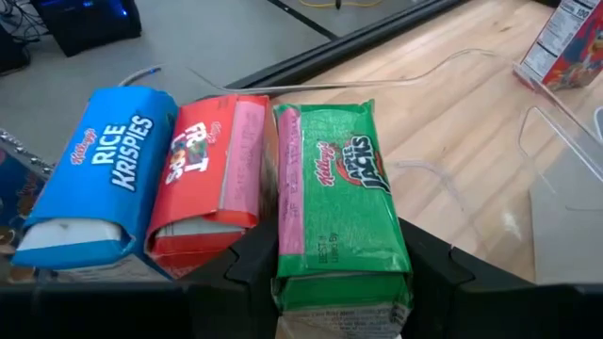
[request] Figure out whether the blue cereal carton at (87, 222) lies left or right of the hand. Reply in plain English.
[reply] Compared with the jaws, the blue cereal carton at (87, 222) is off to the left.
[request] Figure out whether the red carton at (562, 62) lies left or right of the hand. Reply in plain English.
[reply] Compared with the jaws, the red carton at (562, 62) is off to the right.
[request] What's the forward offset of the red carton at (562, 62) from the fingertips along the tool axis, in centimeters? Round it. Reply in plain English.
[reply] Ignoring sideways offset, the red carton at (562, 62) is ahead of the fingertips along the gripper's pointing direction by 25 cm.
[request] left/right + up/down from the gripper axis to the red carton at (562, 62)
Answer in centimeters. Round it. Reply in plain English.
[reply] To line the gripper up with the red carton at (562, 62) in its own frame, it should move 27 cm right and 6 cm up.
